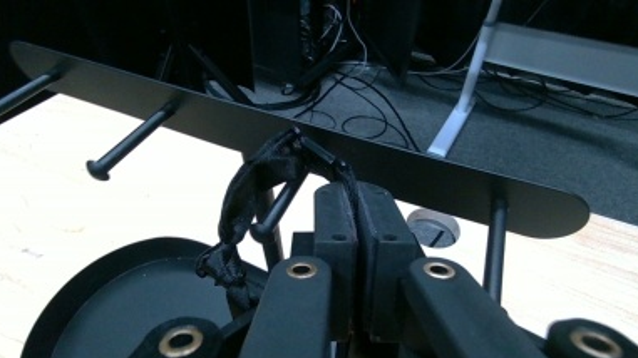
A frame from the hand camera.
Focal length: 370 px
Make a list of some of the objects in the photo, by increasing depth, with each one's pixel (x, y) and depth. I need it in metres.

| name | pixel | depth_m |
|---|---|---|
| white metal stand | [444, 139] | 1.413 |
| black cable | [310, 94] | 1.705 |

